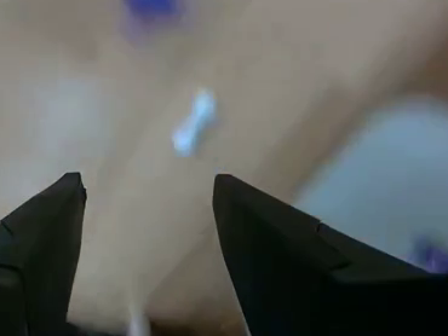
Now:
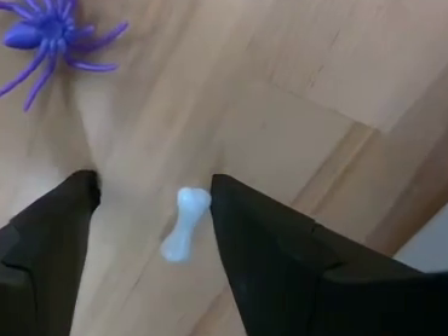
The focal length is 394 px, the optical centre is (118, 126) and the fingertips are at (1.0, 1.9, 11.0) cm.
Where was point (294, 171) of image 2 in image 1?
[282, 113]
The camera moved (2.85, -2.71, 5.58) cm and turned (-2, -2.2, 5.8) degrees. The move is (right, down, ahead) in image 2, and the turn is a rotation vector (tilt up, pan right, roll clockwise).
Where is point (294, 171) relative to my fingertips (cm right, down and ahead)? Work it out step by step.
In image 1: (282, 113)
Lens distortion: small
With the camera's turn undone = (282, 113) rotated by (2, 2.2, -5.8) degrees = (298, 81)
Parallax in y = 81 - 171 = -90 px
Pixels from centre = 81 - 126 = -45 px
Depth = (focal length * move down - pixels from centre * move ahead) / parallax = (394 * (-2.71) - (-45) * 5.58) / (-90) = (-1067.74 - (-251.1)) / (-90) = -816.64 / (-90) = 9.1 cm
Right of the camera = (x - centre x) * depth / focal length = (294 - 118) * 9.1 / 394 = 4.1 cm
Down from the camera = (y - centre y) * depth / focal length = (171 - 126) * 9.1 / 394 = 1.0 cm
Offset = (right, down, depth) - fingertips = (4.1, 1.0, 9.1) - (1.0, 1.9, 11.0) = (3.1, -0.9, -1.9) cm
Is that point where the fingertips would close? maybe
